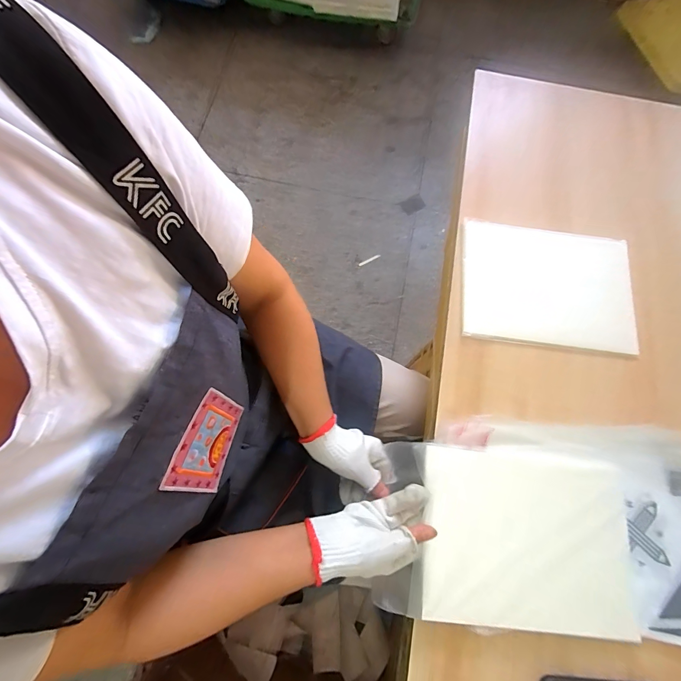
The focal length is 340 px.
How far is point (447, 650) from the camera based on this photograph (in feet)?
1.297

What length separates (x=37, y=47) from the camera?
14.8cm

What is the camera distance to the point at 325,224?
1.459 meters

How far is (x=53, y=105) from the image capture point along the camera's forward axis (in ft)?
0.507

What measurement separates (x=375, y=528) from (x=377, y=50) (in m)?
2.094

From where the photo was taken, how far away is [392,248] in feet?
4.804

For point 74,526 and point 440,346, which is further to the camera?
point 440,346

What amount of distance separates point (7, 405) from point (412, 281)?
137.9cm

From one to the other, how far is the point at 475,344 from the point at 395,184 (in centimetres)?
122.6

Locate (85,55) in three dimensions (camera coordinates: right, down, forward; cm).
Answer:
(-11.6, -13.0, 15.5)

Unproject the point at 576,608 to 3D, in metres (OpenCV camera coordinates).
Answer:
(0.271, 0.308, 0.392)

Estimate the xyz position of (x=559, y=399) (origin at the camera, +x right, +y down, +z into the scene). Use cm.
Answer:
(30.2, 8.1, 47.0)

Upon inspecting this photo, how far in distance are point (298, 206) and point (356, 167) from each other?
1.037 feet

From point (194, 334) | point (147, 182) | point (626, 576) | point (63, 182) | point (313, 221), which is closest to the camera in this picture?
point (63, 182)

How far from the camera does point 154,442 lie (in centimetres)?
24.0

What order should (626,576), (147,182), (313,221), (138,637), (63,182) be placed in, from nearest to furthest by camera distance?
(63,182), (147,182), (138,637), (626,576), (313,221)

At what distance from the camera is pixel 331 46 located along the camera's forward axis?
166.2cm

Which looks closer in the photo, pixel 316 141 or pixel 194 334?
pixel 194 334

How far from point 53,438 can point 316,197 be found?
1.468 metres

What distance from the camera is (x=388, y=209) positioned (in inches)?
58.89

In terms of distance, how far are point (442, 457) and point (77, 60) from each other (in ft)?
1.551

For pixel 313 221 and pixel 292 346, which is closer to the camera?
pixel 292 346

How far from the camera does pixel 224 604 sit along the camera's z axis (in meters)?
0.322
